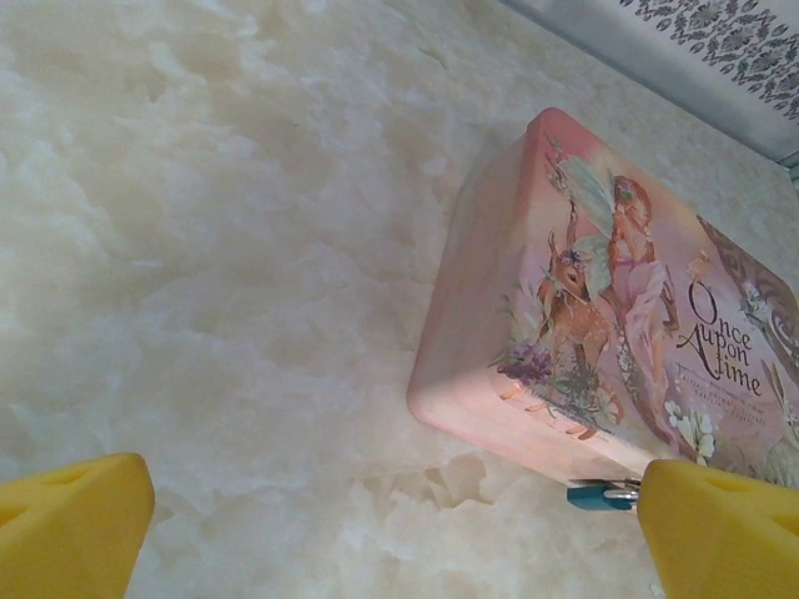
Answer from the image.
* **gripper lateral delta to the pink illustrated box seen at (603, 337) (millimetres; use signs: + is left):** -98
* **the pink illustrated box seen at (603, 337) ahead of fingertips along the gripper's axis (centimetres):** 13.2
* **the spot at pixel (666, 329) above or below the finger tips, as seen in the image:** above
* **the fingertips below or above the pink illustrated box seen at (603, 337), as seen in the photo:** below
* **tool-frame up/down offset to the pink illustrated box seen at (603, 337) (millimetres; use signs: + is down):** 44
